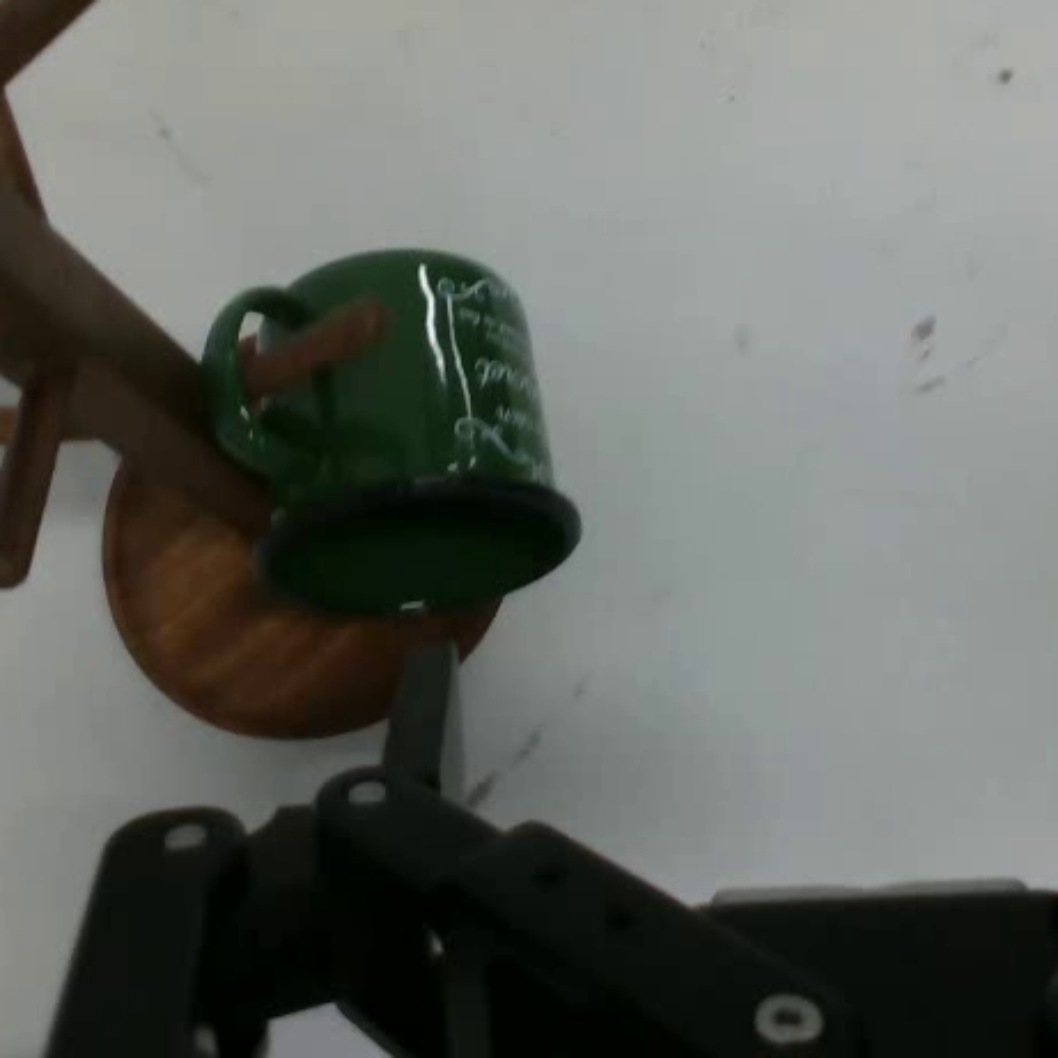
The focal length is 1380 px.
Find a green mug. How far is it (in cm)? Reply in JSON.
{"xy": [407, 467], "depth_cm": 34.4}
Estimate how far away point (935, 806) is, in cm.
43.7
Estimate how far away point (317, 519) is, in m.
0.349
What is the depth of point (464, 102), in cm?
51.7
